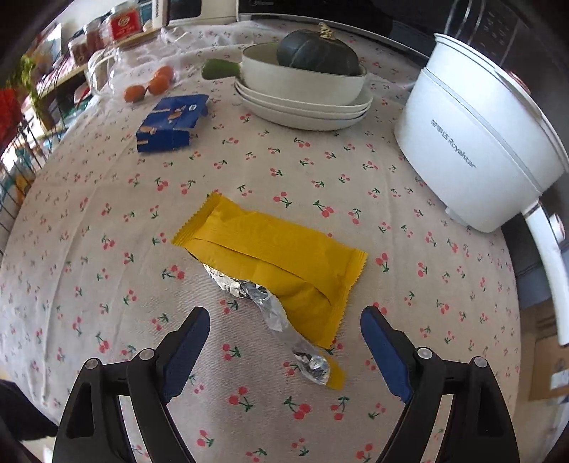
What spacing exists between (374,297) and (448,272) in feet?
0.320

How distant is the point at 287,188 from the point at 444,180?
0.554 feet

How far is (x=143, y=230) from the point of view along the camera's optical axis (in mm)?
157

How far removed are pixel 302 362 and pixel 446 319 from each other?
0.449 ft

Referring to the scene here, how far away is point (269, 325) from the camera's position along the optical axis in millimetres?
130

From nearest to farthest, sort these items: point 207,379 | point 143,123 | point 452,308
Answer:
point 207,379 → point 452,308 → point 143,123

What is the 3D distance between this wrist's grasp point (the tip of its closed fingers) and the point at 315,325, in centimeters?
2.1

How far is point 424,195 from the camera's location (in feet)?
0.697

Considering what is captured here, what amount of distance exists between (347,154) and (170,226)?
19.0 cm

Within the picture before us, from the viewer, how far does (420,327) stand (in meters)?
0.145

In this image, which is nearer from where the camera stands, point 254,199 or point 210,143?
point 254,199

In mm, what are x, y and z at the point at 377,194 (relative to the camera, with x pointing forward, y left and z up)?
(196, -90, 54)

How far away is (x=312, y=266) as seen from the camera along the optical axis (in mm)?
138

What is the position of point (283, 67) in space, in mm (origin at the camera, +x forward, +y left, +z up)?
(153, 2, 173)

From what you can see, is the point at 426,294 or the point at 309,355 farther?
the point at 426,294

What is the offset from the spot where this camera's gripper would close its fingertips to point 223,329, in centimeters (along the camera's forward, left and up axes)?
(0.1, 4.1, -1.4)

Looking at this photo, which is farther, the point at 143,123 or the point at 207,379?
the point at 143,123

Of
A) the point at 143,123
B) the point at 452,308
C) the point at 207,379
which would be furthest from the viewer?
the point at 143,123

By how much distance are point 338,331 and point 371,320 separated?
0.046 m

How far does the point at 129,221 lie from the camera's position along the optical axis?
158 mm

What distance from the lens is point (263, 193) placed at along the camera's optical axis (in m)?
0.178

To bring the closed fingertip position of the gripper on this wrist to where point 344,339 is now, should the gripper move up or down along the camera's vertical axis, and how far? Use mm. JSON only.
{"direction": "down", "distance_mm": 23}

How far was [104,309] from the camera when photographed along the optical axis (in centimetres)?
12.5

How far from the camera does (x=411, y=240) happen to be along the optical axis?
180 millimetres

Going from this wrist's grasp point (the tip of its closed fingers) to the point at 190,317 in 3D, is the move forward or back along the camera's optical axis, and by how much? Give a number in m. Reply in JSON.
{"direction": "back", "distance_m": 0.035}

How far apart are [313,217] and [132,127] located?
10.88 inches

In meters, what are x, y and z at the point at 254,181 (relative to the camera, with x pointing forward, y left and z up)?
(0.182, 0.027, 0.060)
